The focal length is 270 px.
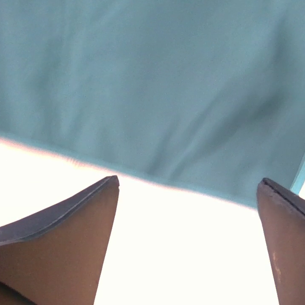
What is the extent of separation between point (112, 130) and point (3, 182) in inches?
6.53

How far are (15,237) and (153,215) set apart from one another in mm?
213

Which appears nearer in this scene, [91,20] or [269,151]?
[269,151]

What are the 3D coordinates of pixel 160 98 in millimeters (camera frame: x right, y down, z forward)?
(8, -48, 242)

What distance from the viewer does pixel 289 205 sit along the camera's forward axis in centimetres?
9.4

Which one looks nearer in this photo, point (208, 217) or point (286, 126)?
point (286, 126)

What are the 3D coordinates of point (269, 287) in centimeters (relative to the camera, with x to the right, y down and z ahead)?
(11.5, 13.2, 25.5)

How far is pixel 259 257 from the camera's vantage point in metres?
0.250

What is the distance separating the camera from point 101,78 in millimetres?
258

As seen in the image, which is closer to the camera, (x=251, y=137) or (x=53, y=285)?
(x=53, y=285)

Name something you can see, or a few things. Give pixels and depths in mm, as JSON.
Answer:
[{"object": "napkin", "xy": [142, 82], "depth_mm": 244}]

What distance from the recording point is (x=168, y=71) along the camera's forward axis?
0.232 m

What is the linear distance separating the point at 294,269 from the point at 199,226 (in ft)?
0.584

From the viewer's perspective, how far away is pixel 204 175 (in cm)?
24.7

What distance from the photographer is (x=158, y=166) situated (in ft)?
0.859

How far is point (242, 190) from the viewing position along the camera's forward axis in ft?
0.779

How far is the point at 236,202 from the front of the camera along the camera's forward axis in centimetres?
24.3

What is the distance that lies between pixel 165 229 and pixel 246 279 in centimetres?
9.4
